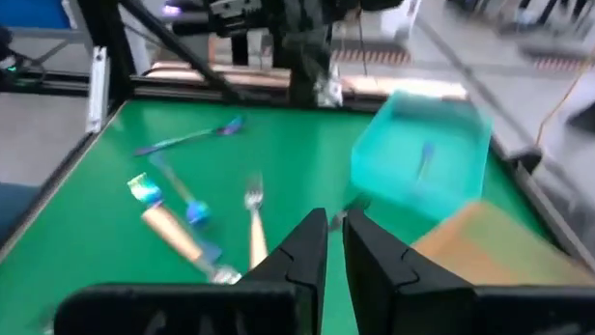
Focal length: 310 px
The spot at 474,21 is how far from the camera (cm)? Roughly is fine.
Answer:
The camera is 398 cm from the spot at 474,21.
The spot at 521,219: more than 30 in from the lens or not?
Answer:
No.
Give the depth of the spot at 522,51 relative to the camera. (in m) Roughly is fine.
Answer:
I'd estimate 3.33 m.
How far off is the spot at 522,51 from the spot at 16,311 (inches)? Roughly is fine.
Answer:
roughly 169 in
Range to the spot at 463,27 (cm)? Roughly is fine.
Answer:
I'd estimate 380 cm.
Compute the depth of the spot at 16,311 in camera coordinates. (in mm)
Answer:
Roughly 335 mm.
